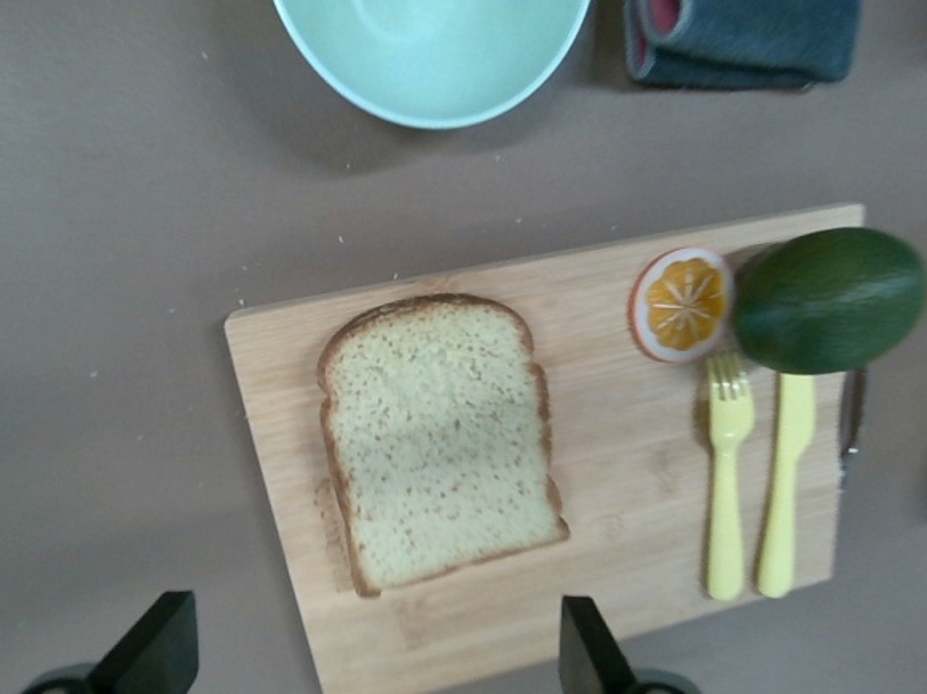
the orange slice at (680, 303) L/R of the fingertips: Right
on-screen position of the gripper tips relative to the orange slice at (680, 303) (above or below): Below
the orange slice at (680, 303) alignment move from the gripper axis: 14 cm to the right; 8 cm up
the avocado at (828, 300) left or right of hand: Right
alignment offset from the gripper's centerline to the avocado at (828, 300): 19 cm to the right; 8 cm up
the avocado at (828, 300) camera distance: 27 cm
